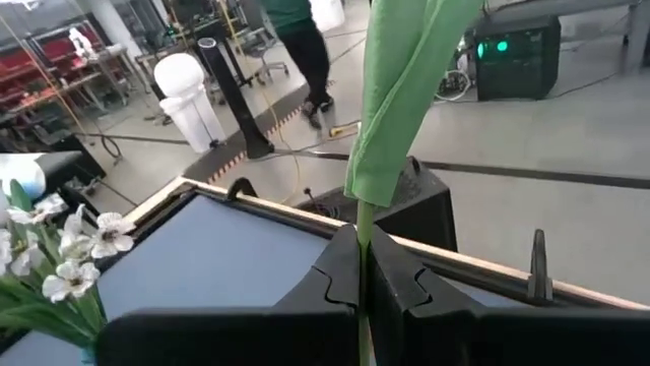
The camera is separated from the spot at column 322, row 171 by 238 centimeters.
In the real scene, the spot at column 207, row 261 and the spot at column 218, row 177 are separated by 234 centimeters, point to point.
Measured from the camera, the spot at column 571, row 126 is 194 centimeters away.
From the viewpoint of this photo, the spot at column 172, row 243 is 68 centimeters away.
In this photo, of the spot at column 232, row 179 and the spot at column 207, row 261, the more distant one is the spot at column 232, row 179.
